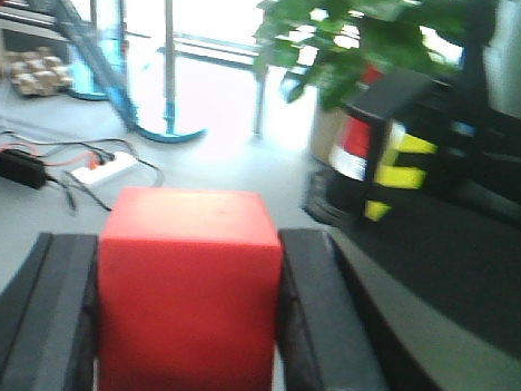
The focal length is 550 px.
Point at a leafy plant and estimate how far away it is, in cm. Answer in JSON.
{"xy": [363, 5], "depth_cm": 139.0}
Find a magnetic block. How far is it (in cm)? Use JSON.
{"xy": [189, 263], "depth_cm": 9.4}
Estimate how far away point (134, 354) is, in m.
0.10
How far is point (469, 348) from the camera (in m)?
0.79
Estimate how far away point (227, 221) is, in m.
0.10
